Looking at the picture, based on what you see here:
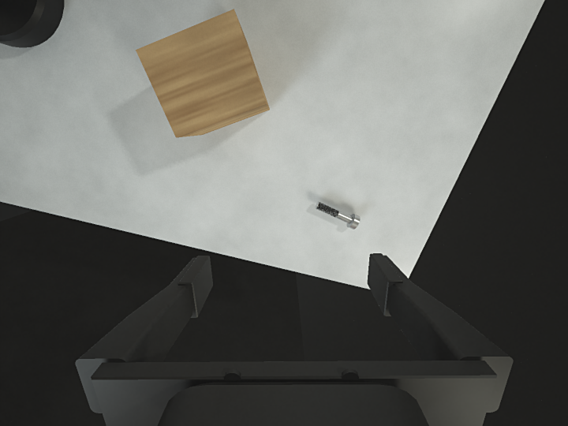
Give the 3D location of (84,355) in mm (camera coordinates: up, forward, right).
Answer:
(-45, 82, -63)

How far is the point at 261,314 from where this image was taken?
72.4 centimetres

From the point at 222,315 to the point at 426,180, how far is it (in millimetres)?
602

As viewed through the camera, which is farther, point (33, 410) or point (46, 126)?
point (33, 410)

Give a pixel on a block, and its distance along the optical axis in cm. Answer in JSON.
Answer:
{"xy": [204, 76], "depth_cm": 16.9}

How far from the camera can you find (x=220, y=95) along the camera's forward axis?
173 millimetres

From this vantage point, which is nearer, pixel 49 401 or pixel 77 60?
pixel 77 60

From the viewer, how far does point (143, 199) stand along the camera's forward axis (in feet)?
0.855

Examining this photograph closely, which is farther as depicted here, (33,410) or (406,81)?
(33,410)

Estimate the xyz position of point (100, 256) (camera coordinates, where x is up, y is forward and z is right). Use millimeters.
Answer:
(-130, 766, -543)

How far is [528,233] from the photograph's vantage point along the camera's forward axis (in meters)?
1.193

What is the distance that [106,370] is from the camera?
0.256 ft

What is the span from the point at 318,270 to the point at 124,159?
0.743ft

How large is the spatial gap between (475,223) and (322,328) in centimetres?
88.6

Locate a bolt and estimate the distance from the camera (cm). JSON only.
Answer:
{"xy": [340, 215], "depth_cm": 25.6}

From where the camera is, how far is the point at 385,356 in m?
1.417

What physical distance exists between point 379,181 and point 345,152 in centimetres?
4.6

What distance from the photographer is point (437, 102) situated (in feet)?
0.771

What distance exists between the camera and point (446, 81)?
0.753 ft
